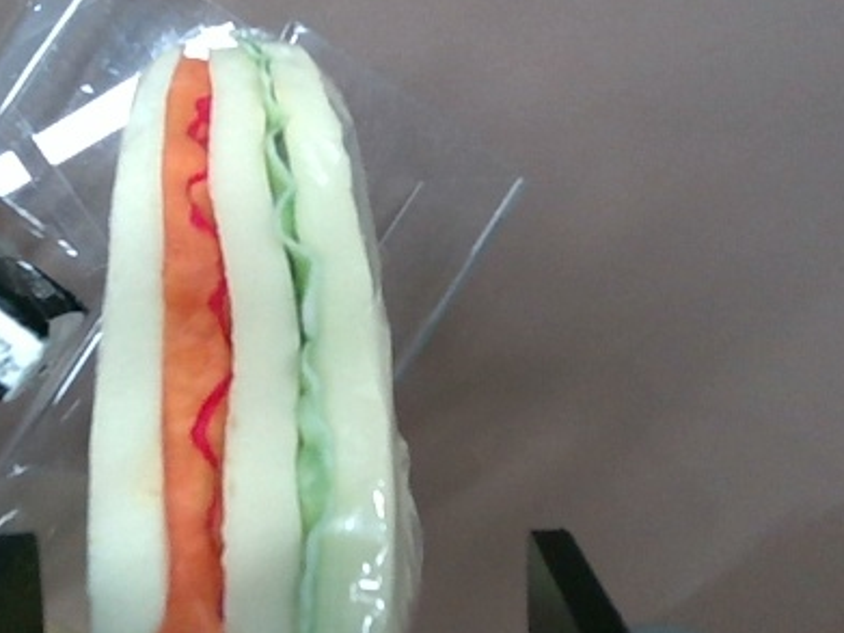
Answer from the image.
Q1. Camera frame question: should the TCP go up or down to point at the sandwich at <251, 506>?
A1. up

